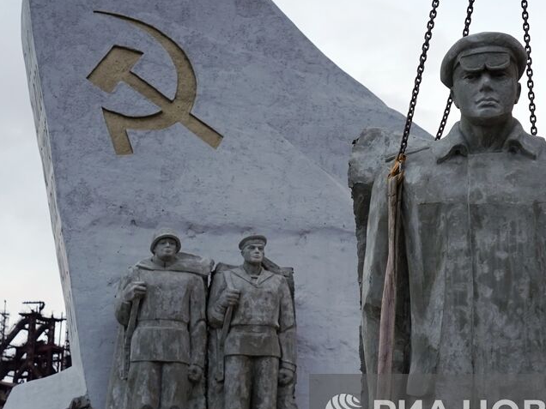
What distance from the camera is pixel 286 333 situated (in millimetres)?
8111

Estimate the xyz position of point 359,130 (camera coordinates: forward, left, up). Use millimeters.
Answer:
(9766, -742, 635)

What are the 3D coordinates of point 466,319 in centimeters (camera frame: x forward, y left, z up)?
(335, -57, -34)

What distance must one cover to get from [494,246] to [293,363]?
192 inches

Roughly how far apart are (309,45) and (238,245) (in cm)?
212

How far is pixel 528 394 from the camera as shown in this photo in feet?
10.6

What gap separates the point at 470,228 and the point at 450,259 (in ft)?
0.37

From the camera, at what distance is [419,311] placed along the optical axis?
350cm

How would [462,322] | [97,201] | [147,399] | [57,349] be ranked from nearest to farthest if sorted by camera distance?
1. [462,322]
2. [147,399]
3. [97,201]
4. [57,349]

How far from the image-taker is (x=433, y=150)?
3.67 m

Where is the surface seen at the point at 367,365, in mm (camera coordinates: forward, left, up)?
(3656, -302, -517)

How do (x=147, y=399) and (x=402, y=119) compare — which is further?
(x=402, y=119)

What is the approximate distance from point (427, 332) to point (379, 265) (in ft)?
1.04

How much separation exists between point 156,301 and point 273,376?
964 mm

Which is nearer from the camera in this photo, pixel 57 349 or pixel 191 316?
pixel 191 316

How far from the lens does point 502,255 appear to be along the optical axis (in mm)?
3381

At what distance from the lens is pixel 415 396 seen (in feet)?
11.1

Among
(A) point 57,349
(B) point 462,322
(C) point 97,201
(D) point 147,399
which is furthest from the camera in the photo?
(A) point 57,349

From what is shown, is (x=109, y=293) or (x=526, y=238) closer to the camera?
(x=526, y=238)

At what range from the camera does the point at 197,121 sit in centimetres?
948

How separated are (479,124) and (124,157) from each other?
596 cm

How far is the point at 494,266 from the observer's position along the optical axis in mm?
3377

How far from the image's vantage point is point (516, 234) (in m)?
3.41
